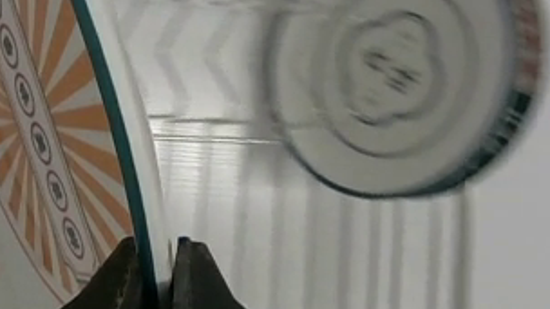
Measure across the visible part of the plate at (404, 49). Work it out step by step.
Real size ≈ 19.6 cm
Opposite edges: (266, 62), (541, 62)
Size in pixels = 541 - 266 = 275 px
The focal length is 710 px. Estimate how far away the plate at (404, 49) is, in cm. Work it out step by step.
Depth = focal length · real size / size in pixels = 710 · 19.6 / 275 = 50.6 cm
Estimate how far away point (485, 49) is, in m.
0.431
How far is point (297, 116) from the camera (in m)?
0.550
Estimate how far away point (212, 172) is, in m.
0.526
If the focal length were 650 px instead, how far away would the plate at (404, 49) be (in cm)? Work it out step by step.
Depth = focal length · real size / size in pixels = 650 · 19.6 / 275 = 46.3 cm
